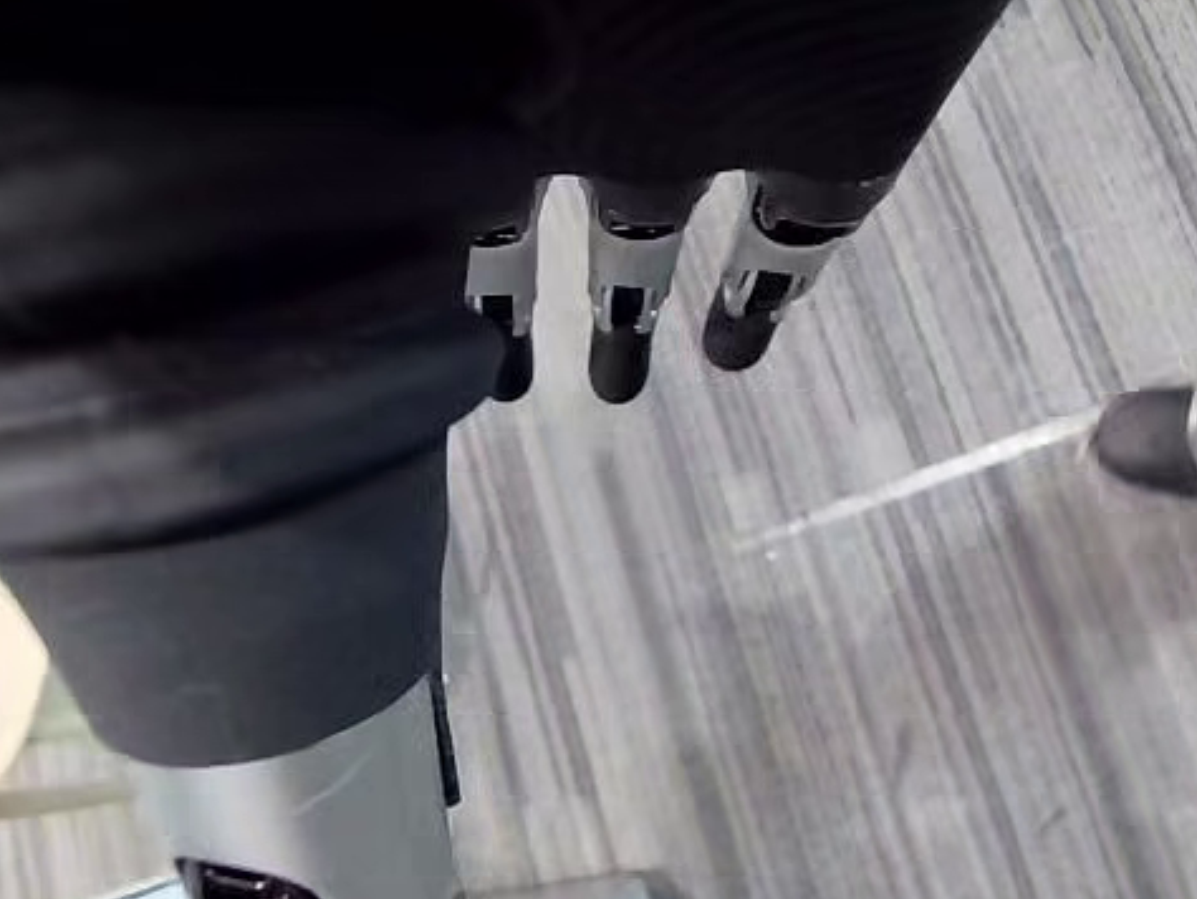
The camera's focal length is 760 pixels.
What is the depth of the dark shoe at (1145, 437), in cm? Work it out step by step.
Real size: about 6.2 cm
Endpoints: (1138, 393), (1154, 488)
Size in pixels = sqrt((1154 - 1138)^2 + (488 - 393)^2) = 96 px
Depth = focal length * real size / size in pixels = 760 * 6.2 / 96 = 49.1 cm
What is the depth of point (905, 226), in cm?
58.3
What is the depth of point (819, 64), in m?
0.074
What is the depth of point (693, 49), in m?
0.067
